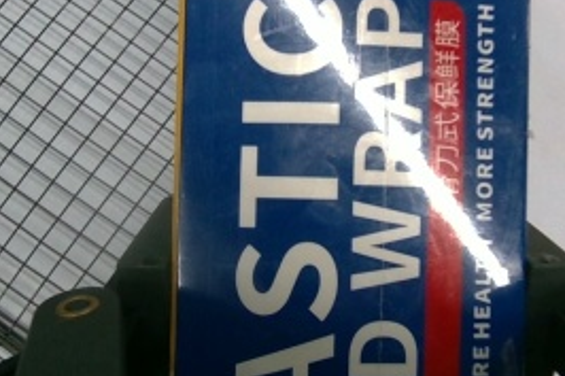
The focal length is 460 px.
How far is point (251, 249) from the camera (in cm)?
7.0
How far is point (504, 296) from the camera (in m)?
0.07
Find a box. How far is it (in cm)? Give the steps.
Position in the image: (351, 196)
Endpoints: (177, 204), (525, 207)
Span in the image = √((525 − 177)² + (207 − 204)²) = 348 px
Real span ≈ 5.3 cm
Depth = focal length × real span ÷ span in the image = 460 × 5.3 ÷ 348 = 7.0 cm
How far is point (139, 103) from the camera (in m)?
0.23
